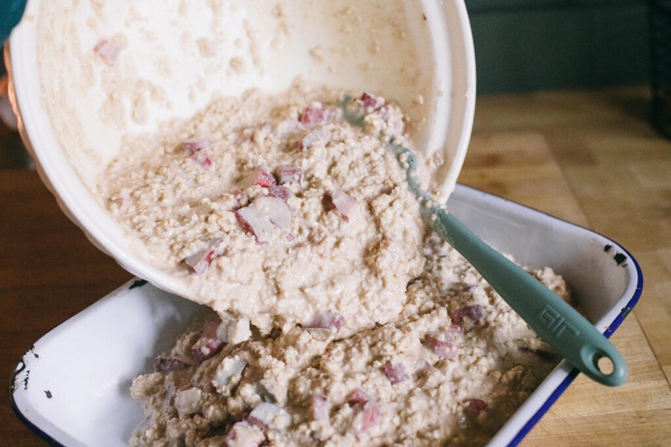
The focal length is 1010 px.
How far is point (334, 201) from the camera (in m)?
0.582
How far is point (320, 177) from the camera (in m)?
0.596
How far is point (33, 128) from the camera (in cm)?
50.2
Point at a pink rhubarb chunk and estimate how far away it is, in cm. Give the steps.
Location: (207, 343)
Edge pixels: (198, 364), (217, 322)
Size in pixels = √((217 - 198)² + (364 - 322)²) = 46 px
Real size ≈ 2.7 cm
Depth = focal length × real size / size in pixels = 1010 × 2.7 / 46 = 59.3 cm
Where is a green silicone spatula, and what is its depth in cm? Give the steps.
Location: (514, 283)
Edge pixels: (341, 108), (619, 383)
Size in pixels = √((619 - 341)² + (383 - 108)²) = 391 px
Real size ≈ 20.6 cm
Depth = focal length × real size / size in pixels = 1010 × 20.6 / 391 = 53.2 cm
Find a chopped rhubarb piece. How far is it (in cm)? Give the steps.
Location: (269, 416)
Edge pixels: (249, 414), (290, 419)
Size in pixels = √((290 - 249)² + (419 - 414)²) = 41 px
Real size ≈ 2.2 cm
Depth = focal length × real size / size in pixels = 1010 × 2.2 / 41 = 54.2 cm
